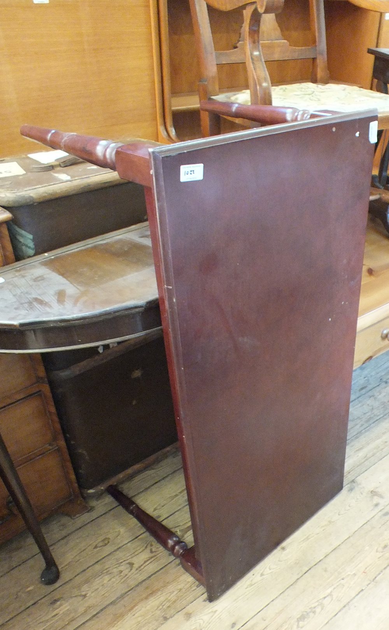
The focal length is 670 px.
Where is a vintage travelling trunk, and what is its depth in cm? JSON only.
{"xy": [113, 405], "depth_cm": 200.8}
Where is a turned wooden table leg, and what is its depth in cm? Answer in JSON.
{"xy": [161, 534], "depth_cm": 191.6}
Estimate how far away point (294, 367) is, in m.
1.72
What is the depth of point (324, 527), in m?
2.00
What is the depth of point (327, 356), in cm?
179.9
